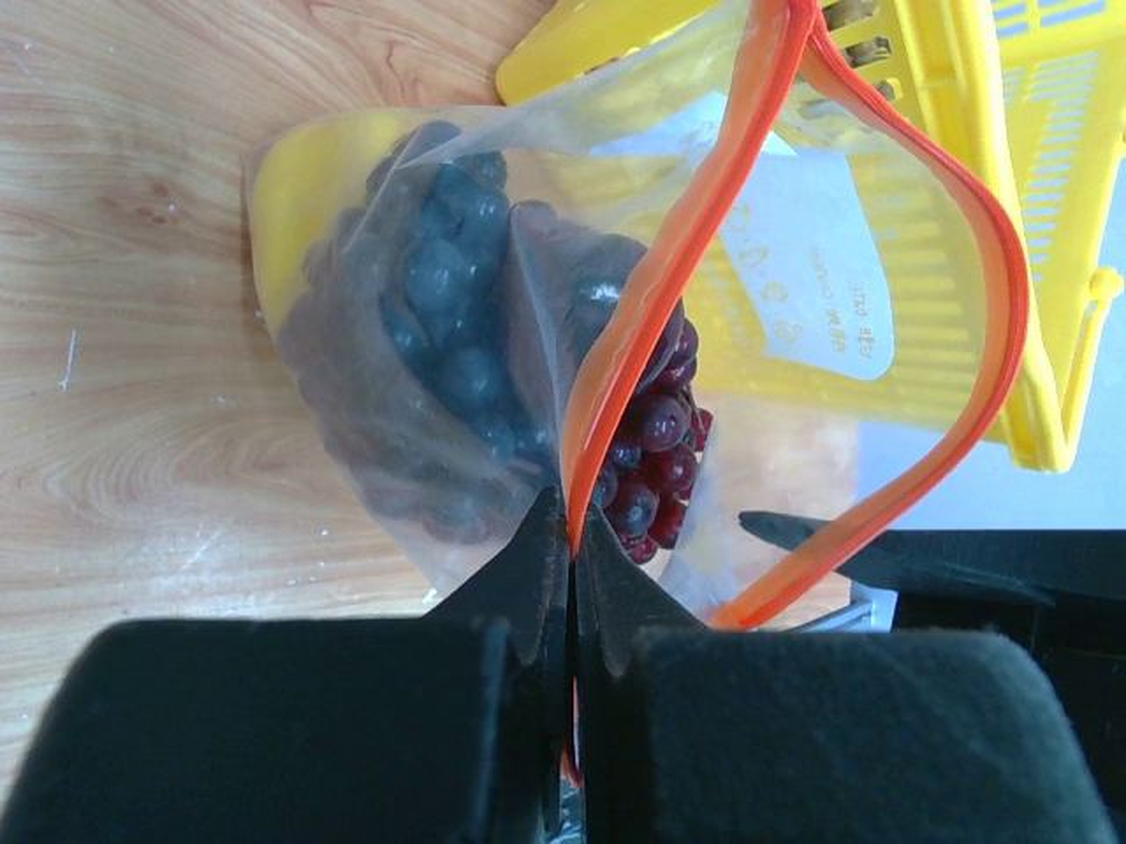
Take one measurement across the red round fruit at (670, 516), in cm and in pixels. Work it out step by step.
True span ≈ 1.4 cm
Endpoints: (659, 544), (677, 500)
Span in the image = √((677 - 659)² + (544 - 500)²) = 48 px
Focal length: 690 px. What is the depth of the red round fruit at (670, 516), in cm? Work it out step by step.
Distance = focal length · true span / span in the image = 690 · 1.4 / 48 = 20.1 cm
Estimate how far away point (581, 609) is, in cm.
8.7
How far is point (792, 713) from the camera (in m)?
0.031
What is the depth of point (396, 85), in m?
0.329
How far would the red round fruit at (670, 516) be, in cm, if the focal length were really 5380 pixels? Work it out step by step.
Distance = focal length · true span / span in the image = 5380 · 1.4 / 48 = 156.9 cm
